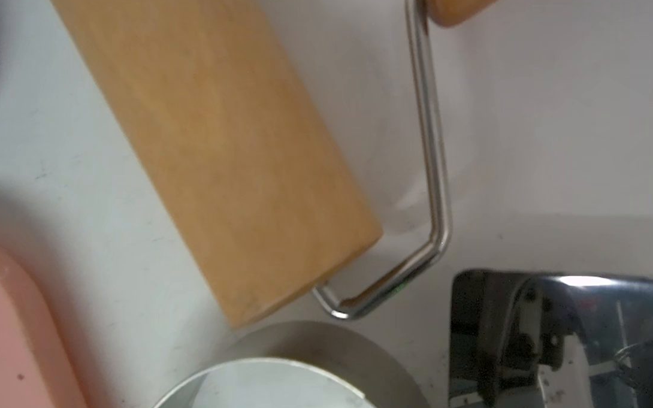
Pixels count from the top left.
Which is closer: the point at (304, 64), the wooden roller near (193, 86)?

It's the wooden roller near (193, 86).

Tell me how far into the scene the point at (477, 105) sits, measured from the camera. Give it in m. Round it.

Close to 0.10 m.

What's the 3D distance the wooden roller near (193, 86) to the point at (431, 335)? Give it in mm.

~83 mm

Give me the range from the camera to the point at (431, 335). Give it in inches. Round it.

Depth: 4 in.

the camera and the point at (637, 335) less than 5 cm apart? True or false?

False

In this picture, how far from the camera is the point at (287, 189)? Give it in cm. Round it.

It's about 9 cm away.

